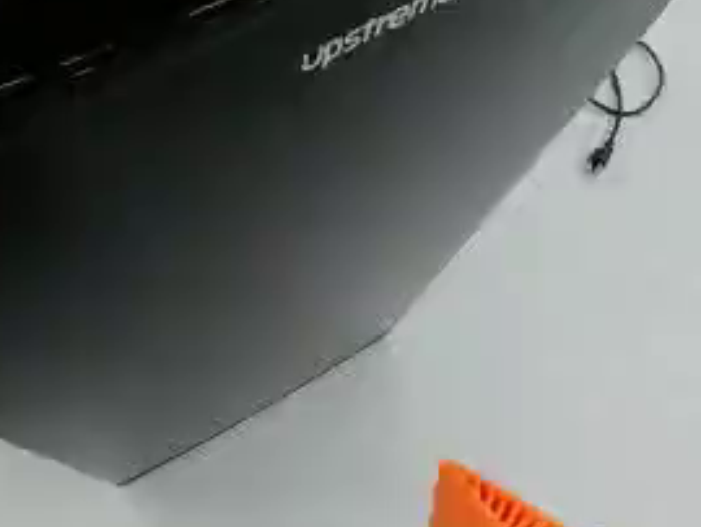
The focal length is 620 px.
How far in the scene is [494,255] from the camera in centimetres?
109.0

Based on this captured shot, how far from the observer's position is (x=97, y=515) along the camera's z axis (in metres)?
0.757

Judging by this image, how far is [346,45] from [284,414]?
29.48 inches

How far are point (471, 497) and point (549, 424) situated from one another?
0.873 meters

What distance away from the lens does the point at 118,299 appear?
0.289m

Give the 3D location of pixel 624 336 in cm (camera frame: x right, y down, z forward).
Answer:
(40.2, 12.0, 106.8)

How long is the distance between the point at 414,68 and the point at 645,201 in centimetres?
100.1

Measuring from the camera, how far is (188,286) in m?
0.330

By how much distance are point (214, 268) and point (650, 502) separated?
861mm

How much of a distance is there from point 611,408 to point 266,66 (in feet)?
3.080

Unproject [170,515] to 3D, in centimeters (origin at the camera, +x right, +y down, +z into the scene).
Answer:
(-24.2, 34.7, 79.3)

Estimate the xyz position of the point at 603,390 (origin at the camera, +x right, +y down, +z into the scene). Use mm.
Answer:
(362, 196, 1022)

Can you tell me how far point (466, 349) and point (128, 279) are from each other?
0.795 meters

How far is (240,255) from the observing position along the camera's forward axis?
0.339 meters

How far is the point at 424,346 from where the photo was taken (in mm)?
1002

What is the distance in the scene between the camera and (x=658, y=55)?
1.315 m

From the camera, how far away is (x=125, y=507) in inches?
30.43

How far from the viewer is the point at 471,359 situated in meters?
1.007
